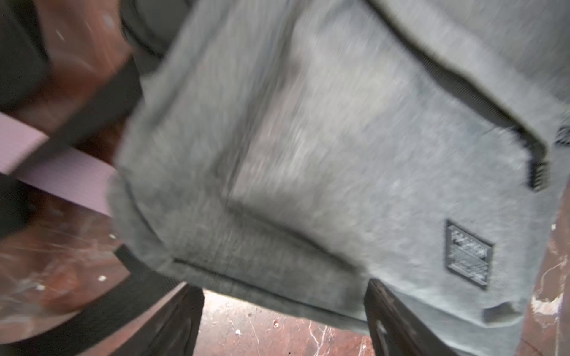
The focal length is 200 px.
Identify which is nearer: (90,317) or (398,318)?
(398,318)

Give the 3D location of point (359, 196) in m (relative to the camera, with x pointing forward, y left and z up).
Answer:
(0.111, -0.042, -0.010)

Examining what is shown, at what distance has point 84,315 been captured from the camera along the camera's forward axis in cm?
12.3

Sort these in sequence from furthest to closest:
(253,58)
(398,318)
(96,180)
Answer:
(96,180) > (253,58) > (398,318)

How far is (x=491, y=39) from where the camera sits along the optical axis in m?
0.139

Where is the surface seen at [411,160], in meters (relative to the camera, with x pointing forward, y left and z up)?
(0.124, -0.080, 0.010)

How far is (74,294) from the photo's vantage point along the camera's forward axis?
122 millimetres

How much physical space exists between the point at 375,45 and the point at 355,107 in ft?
0.119

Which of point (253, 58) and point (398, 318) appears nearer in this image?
point (398, 318)

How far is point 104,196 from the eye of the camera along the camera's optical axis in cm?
12.4

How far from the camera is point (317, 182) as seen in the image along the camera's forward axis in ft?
0.338

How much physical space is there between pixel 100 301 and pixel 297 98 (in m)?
0.166

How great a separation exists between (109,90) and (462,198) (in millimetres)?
235

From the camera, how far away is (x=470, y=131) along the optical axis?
136 millimetres

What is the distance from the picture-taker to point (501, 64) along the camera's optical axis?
0.425ft

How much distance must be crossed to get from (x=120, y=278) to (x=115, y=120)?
94 mm

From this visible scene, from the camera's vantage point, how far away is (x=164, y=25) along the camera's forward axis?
0.394 feet

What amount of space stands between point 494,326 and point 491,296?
0.019 metres

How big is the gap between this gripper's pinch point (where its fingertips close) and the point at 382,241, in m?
0.060

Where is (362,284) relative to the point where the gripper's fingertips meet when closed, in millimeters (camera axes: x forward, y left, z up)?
(11, -42, -3)

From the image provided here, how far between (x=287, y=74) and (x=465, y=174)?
0.443ft

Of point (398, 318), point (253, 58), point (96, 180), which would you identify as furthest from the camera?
point (96, 180)

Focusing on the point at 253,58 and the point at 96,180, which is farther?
the point at 96,180

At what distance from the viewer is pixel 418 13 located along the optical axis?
115 mm

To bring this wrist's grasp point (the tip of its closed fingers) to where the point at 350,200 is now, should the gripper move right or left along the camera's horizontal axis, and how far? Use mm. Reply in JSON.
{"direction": "right", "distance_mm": 36}

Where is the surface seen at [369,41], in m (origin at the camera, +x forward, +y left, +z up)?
(0.112, -0.048, 0.071)

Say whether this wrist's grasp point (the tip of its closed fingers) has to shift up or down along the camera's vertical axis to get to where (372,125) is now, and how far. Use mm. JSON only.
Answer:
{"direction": "up", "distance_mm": 78}
